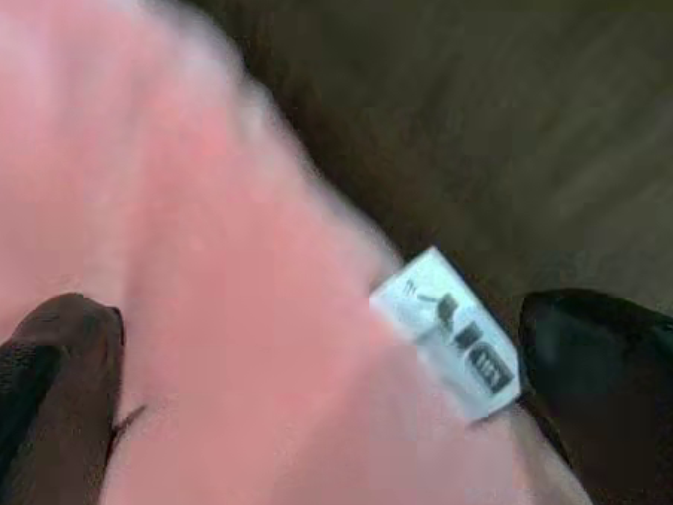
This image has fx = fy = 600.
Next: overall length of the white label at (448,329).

30mm.

